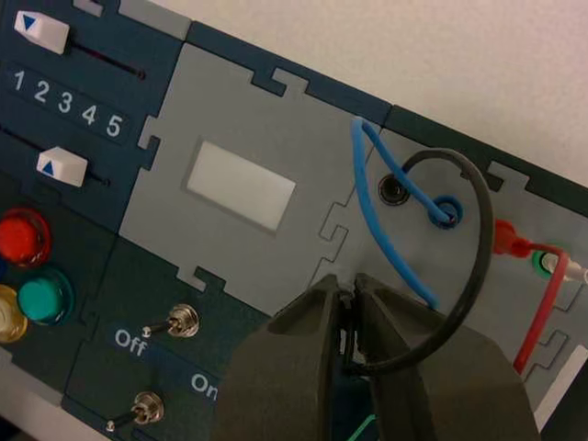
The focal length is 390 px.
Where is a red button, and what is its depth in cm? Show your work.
Position in the image: (20, 233)
Edges: (22, 209), (22, 265)
Apparent size = 265 - 209 = 56 px
Real size ≈ 3.0 cm
Depth = focal length * real size / apparent size = 390 * 3.0 / 56 = 20.9 cm
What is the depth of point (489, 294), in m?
0.161
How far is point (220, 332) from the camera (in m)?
0.189
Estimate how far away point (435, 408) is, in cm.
6.8
